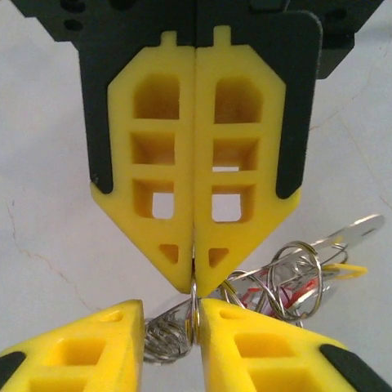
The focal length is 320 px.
how far do I still have to push forward to be even with the yellow tag at pixel x=349, y=268

Roughly 4.7 inches

remaining TCP advance to the red tag at pixel x=305, y=287?

Roughly 4.8 inches

Is the red tag at pixel x=305, y=287 leftward or rightward of the gripper?

Right

